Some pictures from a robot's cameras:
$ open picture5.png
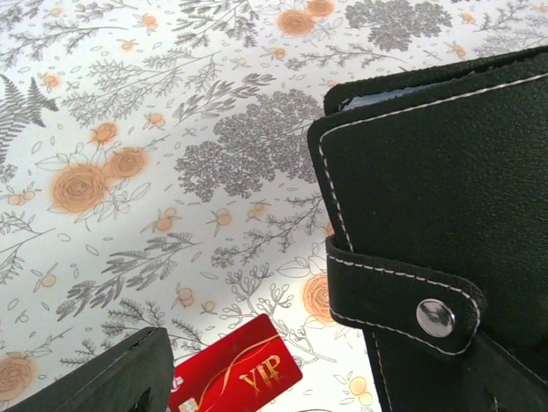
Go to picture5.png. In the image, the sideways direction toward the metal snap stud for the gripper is right.
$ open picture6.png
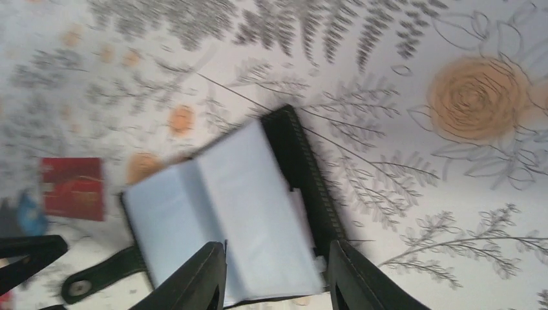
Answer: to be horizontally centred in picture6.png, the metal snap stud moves right.
